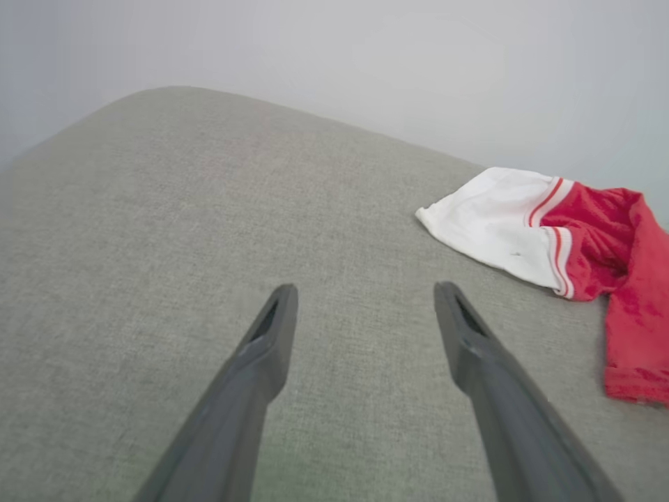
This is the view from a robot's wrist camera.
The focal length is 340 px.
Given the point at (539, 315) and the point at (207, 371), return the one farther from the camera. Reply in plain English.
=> It's the point at (539, 315).
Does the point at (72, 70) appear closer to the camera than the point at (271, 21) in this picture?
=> no
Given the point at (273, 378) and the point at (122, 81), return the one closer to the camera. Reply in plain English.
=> The point at (273, 378), I think.
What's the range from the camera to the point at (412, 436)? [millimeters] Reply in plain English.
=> About 169 mm.
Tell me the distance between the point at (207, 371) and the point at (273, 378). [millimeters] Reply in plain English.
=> approx 110 mm
